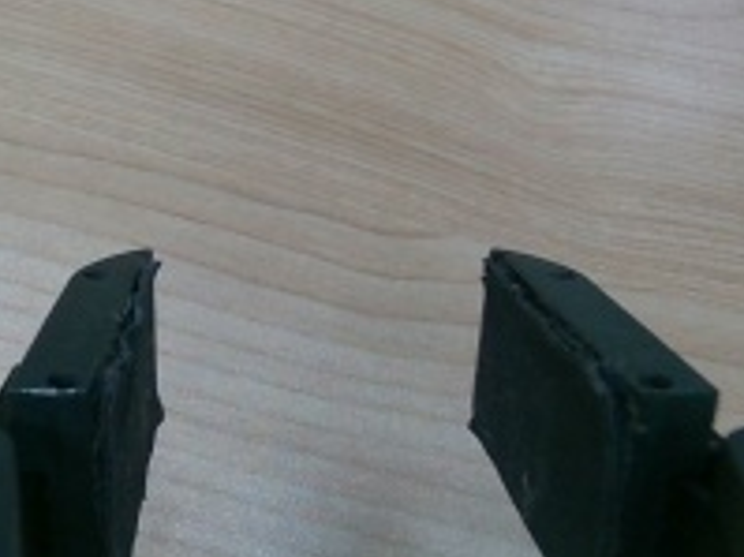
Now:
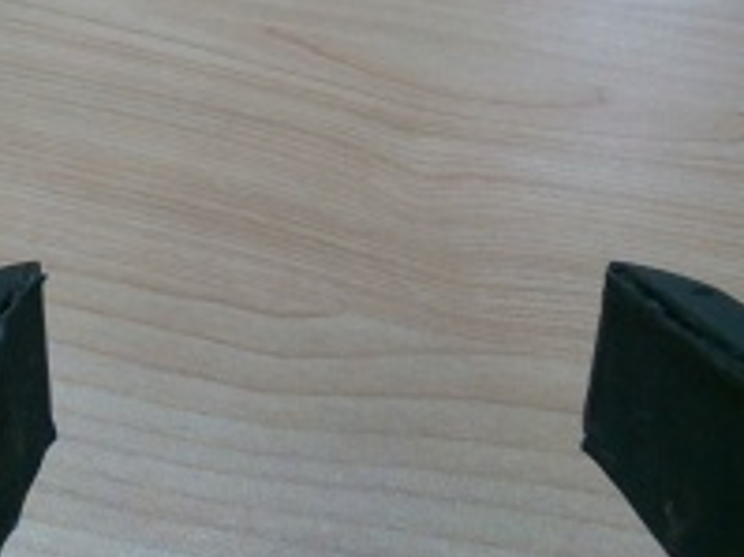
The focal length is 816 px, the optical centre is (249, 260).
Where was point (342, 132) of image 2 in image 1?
[455, 35]
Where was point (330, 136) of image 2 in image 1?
[442, 39]
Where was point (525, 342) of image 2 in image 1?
[650, 277]
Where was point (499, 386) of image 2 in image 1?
hidden
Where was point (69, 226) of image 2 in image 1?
[160, 124]
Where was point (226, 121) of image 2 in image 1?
[329, 16]
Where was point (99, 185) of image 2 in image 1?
[192, 80]
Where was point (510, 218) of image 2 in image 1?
[637, 141]
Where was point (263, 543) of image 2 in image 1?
[368, 476]
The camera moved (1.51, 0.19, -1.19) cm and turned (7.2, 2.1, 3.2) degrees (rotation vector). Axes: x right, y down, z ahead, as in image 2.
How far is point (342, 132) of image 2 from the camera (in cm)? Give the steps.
In image 1: (455, 35)
Lens distortion: small
Without the rotation = (455, 35) rotated by (-7.2, -2.1, -3.2) degrees = (409, 134)
Parallax in x = 409 − 342 = 67 px
Pixels from centre = 409 − 249 = 160 px
Depth = (focal length × move right − pixels from centre × move ahead) / parallax = (816 × 1.51 − 160 × (-1.19)) / 67 = (1232.16 − (-190.4)) / 67 = 1422.56 / 67 = 21.2 cm
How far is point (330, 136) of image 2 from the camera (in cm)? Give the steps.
In image 1: (442, 39)
Lens distortion: small
Without the rotation = (442, 39) rotated by (-7.2, -2.1, -3.2) degrees = (397, 138)
Parallax in x = 397 − 330 = 67 px
Pixels from centre = 397 − 249 = 148 px
Depth = (focal length × move right − pixels from centre × move ahead) / parallax = (816 × 1.51 − 148 × (-1.19)) / 67 = (1232.16 − (-176.12)) / 67 = 1408.28 / 67 = 21.0 cm
